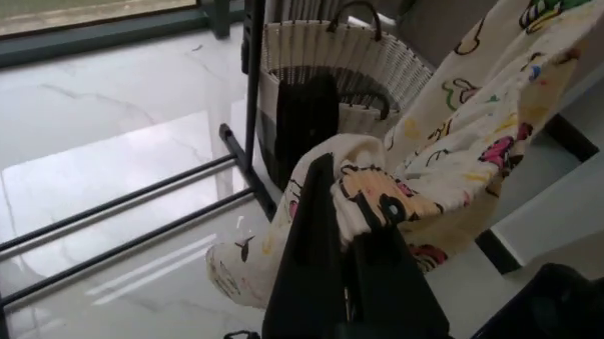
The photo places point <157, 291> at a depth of 859 millimetres.
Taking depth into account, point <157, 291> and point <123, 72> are 811 millimetres apart.
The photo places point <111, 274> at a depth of 858 millimetres.
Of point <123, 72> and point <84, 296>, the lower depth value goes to point <84, 296>.
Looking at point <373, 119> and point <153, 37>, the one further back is point <153, 37>.
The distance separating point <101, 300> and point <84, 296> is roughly 43 millimetres.
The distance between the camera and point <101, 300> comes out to 821 millimetres.
